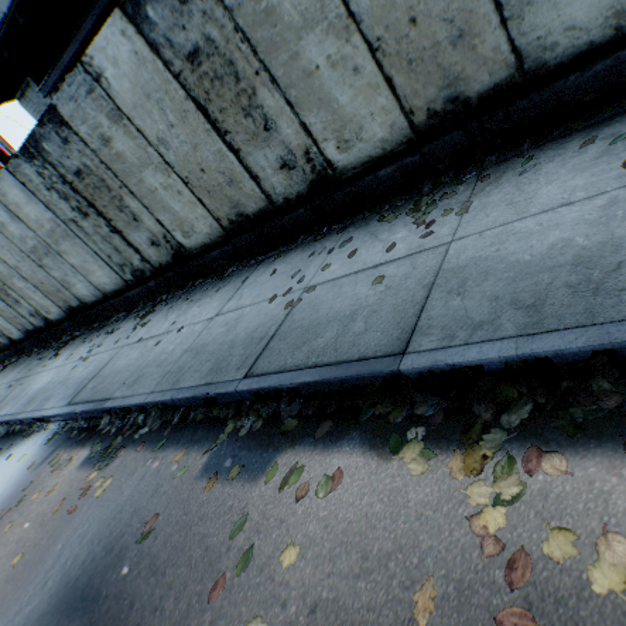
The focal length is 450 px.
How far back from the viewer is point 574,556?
1.67 metres

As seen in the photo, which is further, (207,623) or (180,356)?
(180,356)

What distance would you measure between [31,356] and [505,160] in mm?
15792

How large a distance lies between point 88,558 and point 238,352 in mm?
2191

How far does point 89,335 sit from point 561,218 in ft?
37.4

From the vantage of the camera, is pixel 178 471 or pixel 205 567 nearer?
pixel 205 567

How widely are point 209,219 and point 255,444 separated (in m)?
4.67

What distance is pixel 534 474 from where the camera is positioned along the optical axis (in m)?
2.02

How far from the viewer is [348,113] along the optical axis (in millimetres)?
5137

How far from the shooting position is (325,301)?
4.54 metres

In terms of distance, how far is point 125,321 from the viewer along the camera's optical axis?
10414 millimetres

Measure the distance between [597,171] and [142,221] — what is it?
725cm

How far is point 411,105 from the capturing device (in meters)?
4.73

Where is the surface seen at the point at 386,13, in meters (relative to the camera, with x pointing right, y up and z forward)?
(0.71, 2.83, 4.26)

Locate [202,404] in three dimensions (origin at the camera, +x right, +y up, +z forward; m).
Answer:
(-1.13, -0.97, 4.91)

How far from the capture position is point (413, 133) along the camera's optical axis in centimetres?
492

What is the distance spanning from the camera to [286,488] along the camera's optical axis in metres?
3.11

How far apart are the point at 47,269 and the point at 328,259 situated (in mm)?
8643

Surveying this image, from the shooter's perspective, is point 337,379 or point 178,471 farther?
point 178,471

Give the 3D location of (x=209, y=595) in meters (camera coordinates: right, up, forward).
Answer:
(-0.61, -1.72, 2.81)

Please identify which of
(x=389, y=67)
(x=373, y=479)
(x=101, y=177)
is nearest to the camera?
(x=373, y=479)

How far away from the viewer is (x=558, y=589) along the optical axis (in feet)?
5.33

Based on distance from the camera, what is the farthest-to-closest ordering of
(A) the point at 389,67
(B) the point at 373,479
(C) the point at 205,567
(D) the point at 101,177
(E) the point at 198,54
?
(D) the point at 101,177 → (E) the point at 198,54 → (A) the point at 389,67 → (C) the point at 205,567 → (B) the point at 373,479
